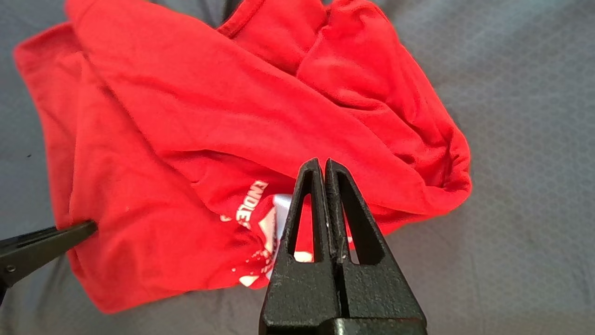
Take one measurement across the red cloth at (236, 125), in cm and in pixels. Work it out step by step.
Physical size ~ 37.7 cm
Edges: (48, 172), (427, 79)
Apparent size = sqrt((427 - 48)**2 + (172 - 79)**2) = 390 px
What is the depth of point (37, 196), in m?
0.338
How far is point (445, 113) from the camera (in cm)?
23.6
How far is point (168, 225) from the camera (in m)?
0.297
